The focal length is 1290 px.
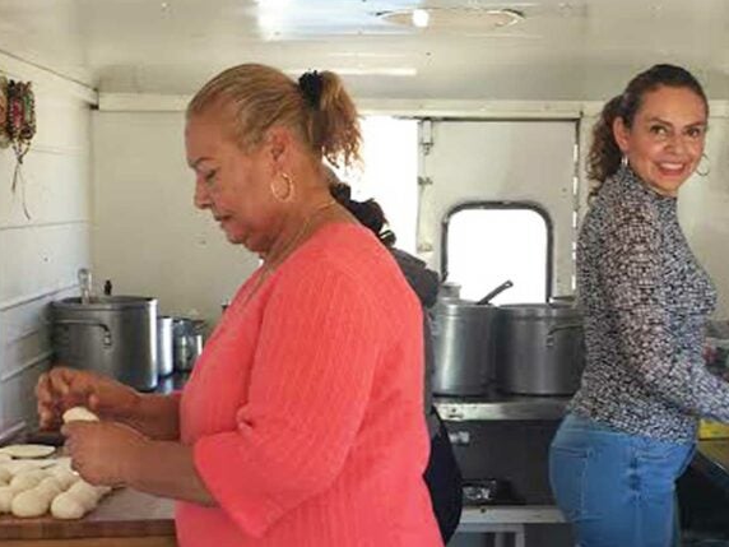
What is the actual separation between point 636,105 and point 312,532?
1.26 m

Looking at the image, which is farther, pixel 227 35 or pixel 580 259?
pixel 227 35

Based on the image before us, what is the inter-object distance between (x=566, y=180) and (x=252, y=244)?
2.73 metres

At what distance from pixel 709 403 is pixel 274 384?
1.14m

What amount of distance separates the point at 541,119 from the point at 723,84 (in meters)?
0.62

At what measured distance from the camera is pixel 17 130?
3399 mm

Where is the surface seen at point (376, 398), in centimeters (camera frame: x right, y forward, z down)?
(2, 166, 16)

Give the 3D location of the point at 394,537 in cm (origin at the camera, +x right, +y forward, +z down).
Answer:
(4, 169, 35)

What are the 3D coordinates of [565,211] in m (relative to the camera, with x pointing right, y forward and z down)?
(0.69, 4.40, -0.21)

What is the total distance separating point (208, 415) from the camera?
67.6 inches

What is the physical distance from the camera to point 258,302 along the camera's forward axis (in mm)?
1666

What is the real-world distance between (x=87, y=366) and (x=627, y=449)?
1868 millimetres

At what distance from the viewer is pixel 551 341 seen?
3.60 m

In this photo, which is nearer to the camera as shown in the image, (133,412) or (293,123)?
(293,123)

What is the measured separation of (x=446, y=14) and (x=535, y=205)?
1.57 meters

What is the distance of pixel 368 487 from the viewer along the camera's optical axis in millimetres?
1654

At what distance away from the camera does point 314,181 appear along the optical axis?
1771 millimetres

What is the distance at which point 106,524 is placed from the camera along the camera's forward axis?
232cm

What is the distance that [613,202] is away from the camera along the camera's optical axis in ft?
8.21

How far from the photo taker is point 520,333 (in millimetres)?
3630

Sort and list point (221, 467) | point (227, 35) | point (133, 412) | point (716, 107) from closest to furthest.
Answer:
point (221, 467) → point (133, 412) → point (227, 35) → point (716, 107)

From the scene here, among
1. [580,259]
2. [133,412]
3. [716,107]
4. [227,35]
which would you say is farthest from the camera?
[716,107]

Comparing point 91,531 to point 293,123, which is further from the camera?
point 91,531
